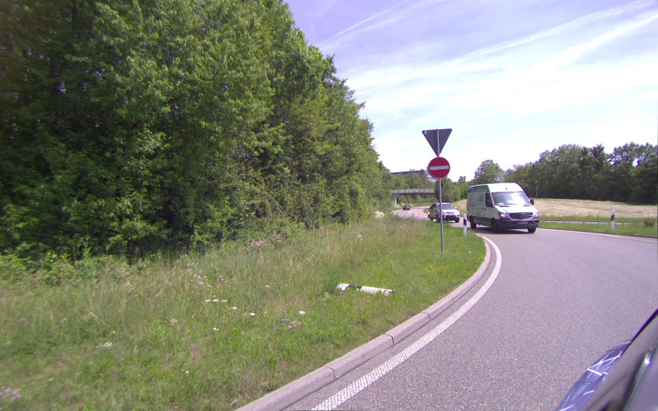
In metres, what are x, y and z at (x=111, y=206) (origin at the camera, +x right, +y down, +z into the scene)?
(-5.00, 0.10, 7.99)

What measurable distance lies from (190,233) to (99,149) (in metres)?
3.33

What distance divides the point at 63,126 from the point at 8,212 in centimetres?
267

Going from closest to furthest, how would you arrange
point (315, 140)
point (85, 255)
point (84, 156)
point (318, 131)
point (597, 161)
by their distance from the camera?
point (85, 255), point (84, 156), point (318, 131), point (315, 140), point (597, 161)

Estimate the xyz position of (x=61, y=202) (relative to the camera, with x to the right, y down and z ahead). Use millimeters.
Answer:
(-6139, 24, 7929)

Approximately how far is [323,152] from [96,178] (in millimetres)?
12096

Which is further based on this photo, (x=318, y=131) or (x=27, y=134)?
(x=318, y=131)

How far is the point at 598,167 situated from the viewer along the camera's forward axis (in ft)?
223

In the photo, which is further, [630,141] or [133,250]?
[630,141]

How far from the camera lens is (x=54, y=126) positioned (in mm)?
8508

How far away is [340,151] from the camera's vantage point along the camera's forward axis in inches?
969

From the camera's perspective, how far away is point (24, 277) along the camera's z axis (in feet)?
22.2

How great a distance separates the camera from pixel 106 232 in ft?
27.1

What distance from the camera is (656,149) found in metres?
54.3

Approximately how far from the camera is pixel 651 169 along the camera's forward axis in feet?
177

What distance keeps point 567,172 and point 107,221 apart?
282 feet

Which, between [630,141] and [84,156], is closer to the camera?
[84,156]

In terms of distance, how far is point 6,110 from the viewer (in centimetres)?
777

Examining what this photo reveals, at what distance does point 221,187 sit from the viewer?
451 inches

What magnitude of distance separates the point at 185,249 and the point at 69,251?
2.74 meters

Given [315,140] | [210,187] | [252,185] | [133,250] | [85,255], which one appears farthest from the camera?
[315,140]

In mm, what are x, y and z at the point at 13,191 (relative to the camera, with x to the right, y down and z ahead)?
(-7290, -229, 7966)

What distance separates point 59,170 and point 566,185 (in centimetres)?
8571
